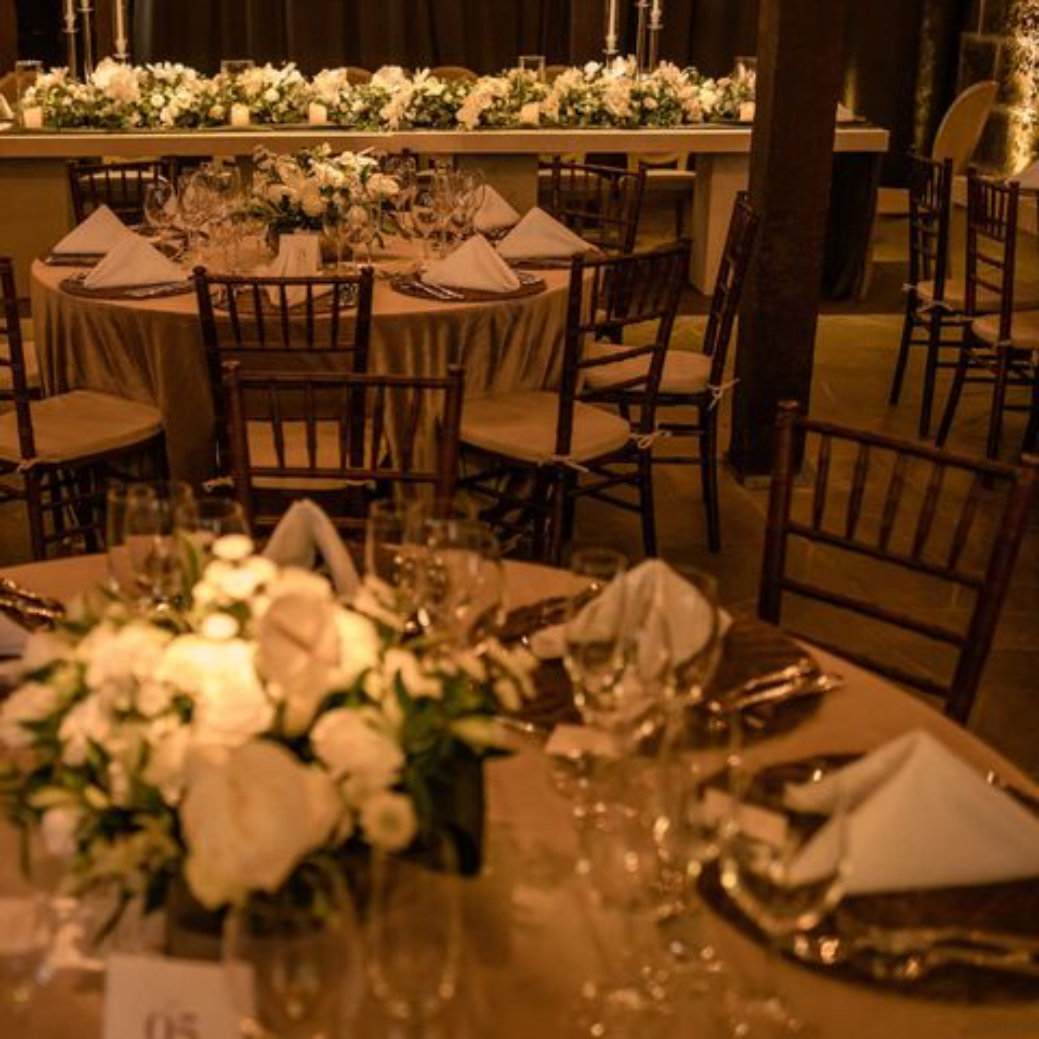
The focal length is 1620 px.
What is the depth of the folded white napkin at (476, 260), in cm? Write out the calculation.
Opposite edges: (419, 271), (519, 278)
True size: about 26.1 cm
Size in the image = sqrt((519 - 419)^2 + (278 - 271)^2) = 100 px
Depth = focal length * true size / size in the image = 1620 * 26.1 / 100 = 422.8 cm
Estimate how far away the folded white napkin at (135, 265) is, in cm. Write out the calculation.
Opposite edges: (82, 282), (188, 274)
True size: about 28.2 cm
Size in the image = sqrt((188 - 82)^2 + (282 - 274)^2) = 106 px
Depth = focal length * true size / size in the image = 1620 * 28.2 / 106 = 431.0 cm
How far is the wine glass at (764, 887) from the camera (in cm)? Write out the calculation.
Opposite edges: (781, 809), (739, 1038)
True size: about 20.1 cm
Size in the image = sqrt((781 - 739)^2 + (1038 - 809)^2) = 233 px
Depth = focal length * true size / size in the image = 1620 * 20.1 / 233 = 139.8 cm
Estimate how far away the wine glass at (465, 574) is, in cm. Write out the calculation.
Opposite edges: (460, 519), (460, 643)
True size: about 13.6 cm
Size in the image = 643 - 519 = 124 px
Depth = focal length * true size / size in the image = 1620 * 13.6 / 124 = 177.7 cm
